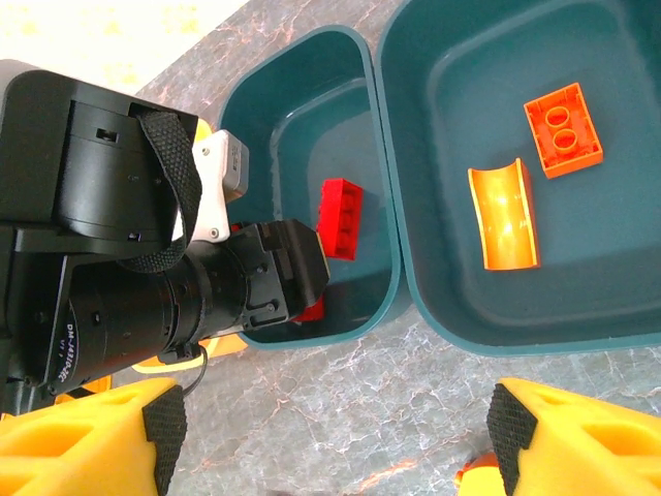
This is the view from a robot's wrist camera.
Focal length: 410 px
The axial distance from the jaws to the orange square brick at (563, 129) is 18 cm.
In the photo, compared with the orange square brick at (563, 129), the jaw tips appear lower.
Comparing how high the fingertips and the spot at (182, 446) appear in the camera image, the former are higher.
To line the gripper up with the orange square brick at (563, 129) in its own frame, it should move 14 cm to the right and 3 cm up.
